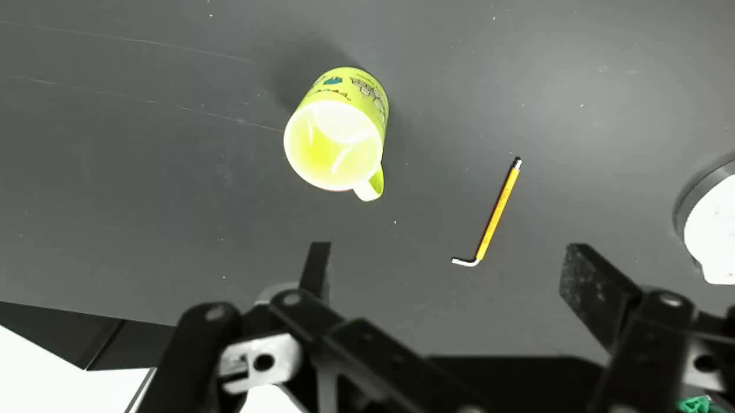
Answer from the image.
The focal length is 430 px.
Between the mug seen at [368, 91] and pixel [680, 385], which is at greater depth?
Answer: the mug seen at [368, 91]
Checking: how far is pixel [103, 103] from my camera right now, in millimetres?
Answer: around 482 mm
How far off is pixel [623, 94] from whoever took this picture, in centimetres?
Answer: around 41.5 cm
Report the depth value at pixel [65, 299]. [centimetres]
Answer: around 69.0 cm
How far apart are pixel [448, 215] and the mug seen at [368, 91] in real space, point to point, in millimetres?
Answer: around 194 mm
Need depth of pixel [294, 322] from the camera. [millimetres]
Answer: around 105 mm
